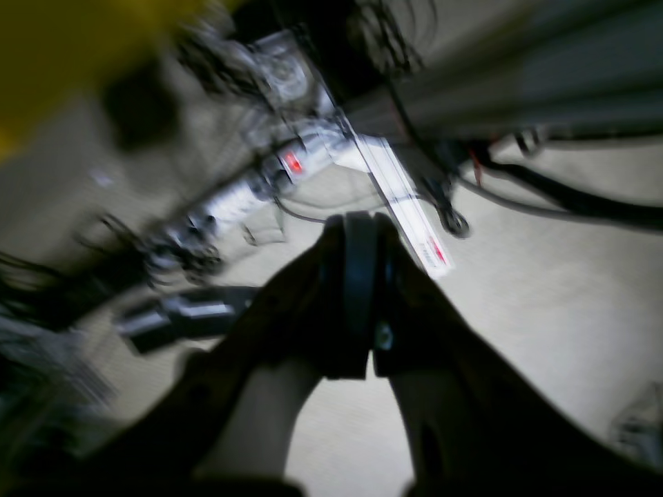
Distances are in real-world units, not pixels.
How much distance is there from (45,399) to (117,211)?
0.47m

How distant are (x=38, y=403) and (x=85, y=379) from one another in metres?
0.12

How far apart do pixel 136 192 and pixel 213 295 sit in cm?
26.5

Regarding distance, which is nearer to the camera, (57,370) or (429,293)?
(429,293)

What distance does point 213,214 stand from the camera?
31.77 inches

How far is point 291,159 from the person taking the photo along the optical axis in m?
0.79

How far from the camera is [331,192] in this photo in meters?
0.85

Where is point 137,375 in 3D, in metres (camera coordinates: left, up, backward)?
(0.447, -0.293, -0.887)

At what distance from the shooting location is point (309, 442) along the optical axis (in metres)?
1.01

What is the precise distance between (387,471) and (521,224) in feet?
2.54

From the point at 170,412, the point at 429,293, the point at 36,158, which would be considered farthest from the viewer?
the point at 36,158

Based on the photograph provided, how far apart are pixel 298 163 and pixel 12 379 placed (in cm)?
78.6

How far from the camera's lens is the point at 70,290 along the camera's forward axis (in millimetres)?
821

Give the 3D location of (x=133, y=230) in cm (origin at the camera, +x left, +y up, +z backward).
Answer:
(41.0, 3.6, -80.6)

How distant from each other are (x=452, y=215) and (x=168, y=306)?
67.1cm

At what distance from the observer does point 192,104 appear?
75.4cm

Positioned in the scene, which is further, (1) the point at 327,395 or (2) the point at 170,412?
(1) the point at 327,395

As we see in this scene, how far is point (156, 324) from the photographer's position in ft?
2.80

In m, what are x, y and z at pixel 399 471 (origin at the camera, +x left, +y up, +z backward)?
(-0.195, -0.639, -1.052)

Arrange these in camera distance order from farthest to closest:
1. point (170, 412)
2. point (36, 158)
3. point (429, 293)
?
point (36, 158) → point (429, 293) → point (170, 412)

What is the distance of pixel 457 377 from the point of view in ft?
0.21

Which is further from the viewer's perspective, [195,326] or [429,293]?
[195,326]

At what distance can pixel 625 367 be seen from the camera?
101.9 cm
